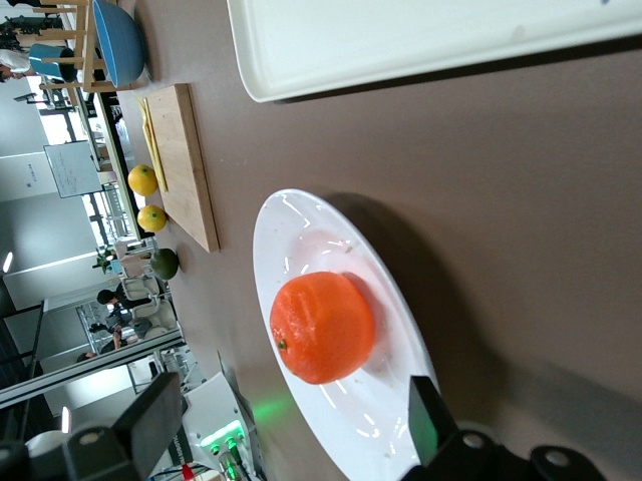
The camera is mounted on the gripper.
**Question:** Where is the cutting board @ (186, 199) relative to the white plate @ (355, 415) in the image, left or right?
**Answer:** Left.

**Question:** Please say whether the cutting board @ (186, 199) appears left or right of the orange @ (322, 323) in the photo.
**Answer:** Left.

**Question:** Check this for me: is the orange @ (322, 323) narrower than 20 cm?
**Answer:** Yes.

**Question:** Picture-wise, is the orange @ (322, 323) up or down from the white plate @ (355, 415)?
**Answer:** Up.

